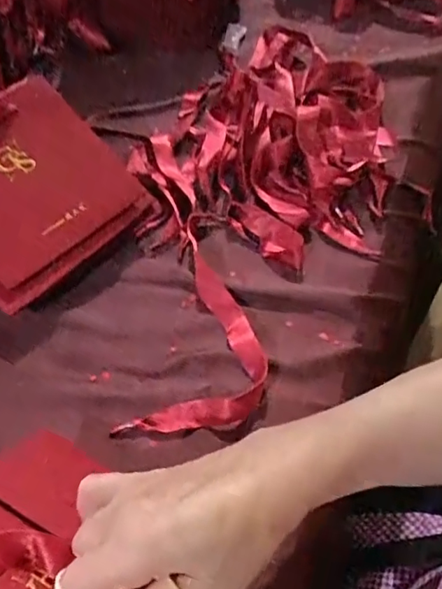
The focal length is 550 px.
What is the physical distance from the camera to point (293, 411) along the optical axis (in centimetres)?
39.1

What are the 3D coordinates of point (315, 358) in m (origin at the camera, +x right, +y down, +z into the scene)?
(0.071, 0.049, 0.407)

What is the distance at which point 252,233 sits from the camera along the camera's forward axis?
0.48 m

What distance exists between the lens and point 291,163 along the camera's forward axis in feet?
1.67

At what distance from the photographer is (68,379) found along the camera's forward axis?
413 millimetres

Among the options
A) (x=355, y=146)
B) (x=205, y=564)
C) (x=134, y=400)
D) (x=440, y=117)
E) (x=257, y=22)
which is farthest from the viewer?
(x=257, y=22)

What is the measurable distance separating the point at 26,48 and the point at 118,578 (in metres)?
0.62

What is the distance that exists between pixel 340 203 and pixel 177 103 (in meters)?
0.23

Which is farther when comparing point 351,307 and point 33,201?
point 33,201

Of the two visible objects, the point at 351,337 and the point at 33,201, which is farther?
the point at 33,201

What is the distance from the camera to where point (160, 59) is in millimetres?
676

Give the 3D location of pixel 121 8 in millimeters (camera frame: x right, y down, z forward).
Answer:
(-110, -314, 653)

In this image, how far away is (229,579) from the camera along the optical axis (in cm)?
23.6

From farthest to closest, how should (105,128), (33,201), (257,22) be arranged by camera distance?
(257,22), (105,128), (33,201)

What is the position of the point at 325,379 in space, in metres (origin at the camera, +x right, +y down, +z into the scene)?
(0.077, 0.063, 0.397)

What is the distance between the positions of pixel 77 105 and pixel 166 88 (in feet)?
0.37

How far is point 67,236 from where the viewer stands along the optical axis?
18.23 inches

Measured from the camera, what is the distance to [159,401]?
399mm

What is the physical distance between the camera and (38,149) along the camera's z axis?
47.7 centimetres

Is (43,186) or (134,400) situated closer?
(134,400)

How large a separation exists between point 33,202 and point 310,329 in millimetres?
253

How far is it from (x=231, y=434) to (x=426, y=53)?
47.0 cm

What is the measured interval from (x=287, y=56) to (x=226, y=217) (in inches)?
9.70
